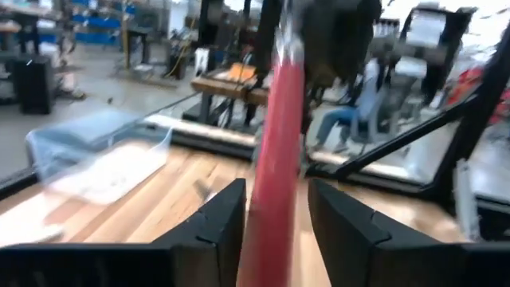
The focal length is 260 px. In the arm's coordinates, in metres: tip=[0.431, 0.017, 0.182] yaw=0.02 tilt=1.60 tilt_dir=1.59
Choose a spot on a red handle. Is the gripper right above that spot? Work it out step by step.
Red handle: at (275, 159)
Going straight down, the gripper lands at: (280, 190)
Gap right in the image ~ -0.006 m
Gap up in the image ~ -0.002 m
Image right, in the arm's axes = (cos(yaw), sin(yaw)) = (cos(0.02), sin(0.02)) = (1.000, 0.020)
Image up, in the arm's axes = (-sin(yaw), cos(yaw)) = (-0.020, 1.000)
Move = gap right * image right + gap up * image up = -0.006 * (1.000, 0.020) + (-0.002) * (-0.020, 1.000) = (-0.006, -0.002) m
Goal = tip + move = (0.431, 0.017) + (-0.006, -0.002) = (0.425, 0.015) m
Length of the move = sqrt((-0.006)**2 + (-0.002)**2) = 0.006 m
Lined up (within 0.02 m)? 0.006 < 0.02, so yes
